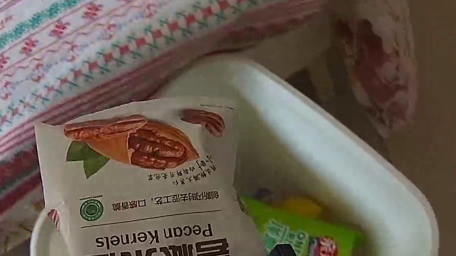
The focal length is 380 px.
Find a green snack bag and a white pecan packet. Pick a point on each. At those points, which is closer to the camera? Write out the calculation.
Green snack bag: pixel (322, 245), depth: about 30.8 cm
White pecan packet: pixel (158, 234), depth: about 8.9 cm
Depths: 8.9 < 30.8
Closer to the camera: white pecan packet
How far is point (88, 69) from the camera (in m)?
0.229
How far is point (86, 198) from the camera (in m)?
0.091
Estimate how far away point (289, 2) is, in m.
0.224
